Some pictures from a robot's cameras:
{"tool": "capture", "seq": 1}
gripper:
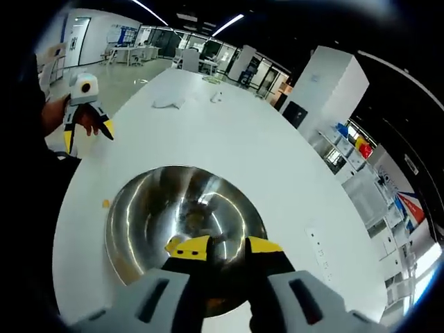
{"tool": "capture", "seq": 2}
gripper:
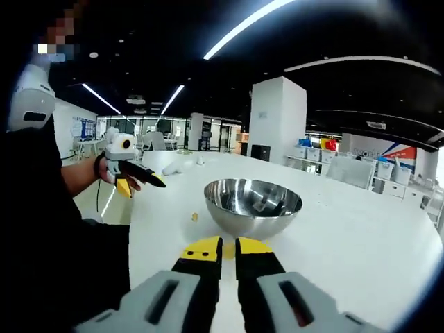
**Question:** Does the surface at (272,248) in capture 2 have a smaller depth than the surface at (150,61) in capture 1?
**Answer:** Yes

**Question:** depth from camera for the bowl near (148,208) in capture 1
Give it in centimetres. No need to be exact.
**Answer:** About 16 cm

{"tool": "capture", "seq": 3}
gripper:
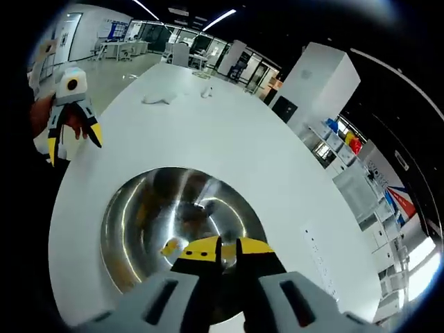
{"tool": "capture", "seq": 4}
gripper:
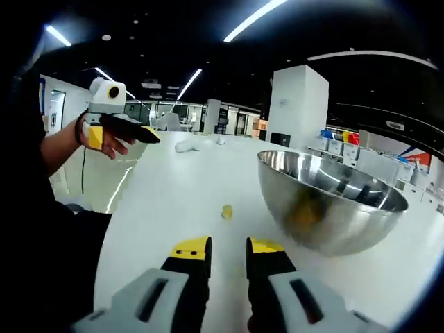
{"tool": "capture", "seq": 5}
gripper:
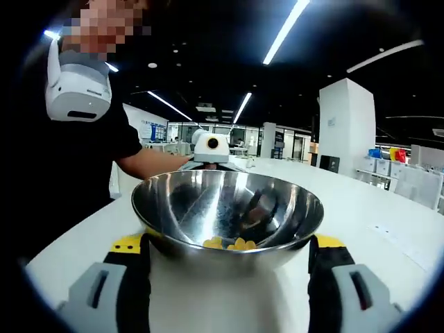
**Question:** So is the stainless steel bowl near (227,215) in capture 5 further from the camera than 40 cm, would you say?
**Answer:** No

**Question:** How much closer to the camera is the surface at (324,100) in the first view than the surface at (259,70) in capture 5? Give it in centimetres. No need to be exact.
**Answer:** 83 cm

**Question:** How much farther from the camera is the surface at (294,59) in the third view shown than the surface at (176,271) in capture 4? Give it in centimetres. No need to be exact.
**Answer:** 263 cm

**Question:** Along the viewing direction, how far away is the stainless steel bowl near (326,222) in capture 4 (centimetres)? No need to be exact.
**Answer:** About 7 cm

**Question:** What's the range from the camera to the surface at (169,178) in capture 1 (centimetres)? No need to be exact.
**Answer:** About 19 cm

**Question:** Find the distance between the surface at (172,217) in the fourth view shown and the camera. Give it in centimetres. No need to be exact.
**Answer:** About 17 cm

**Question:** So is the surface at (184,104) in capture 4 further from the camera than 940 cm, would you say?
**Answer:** No

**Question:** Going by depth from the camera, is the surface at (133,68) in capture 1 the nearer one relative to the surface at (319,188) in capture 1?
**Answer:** No

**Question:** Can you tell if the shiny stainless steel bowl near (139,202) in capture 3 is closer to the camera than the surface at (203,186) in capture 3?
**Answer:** Yes

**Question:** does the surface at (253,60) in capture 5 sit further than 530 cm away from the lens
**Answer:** No

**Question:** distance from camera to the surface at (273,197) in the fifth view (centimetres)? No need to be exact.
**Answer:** About 19 cm

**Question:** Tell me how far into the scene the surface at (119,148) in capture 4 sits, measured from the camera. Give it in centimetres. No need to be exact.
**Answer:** About 24 cm

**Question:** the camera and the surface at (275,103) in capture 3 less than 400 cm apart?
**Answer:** Yes

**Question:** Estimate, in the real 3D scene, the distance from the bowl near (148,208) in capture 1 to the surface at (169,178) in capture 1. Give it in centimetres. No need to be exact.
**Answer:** About 5 cm

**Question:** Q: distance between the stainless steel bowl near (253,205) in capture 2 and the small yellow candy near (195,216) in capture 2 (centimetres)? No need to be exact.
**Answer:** About 15 cm

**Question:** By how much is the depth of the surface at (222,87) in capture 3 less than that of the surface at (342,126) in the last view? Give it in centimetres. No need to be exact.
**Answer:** 103 cm

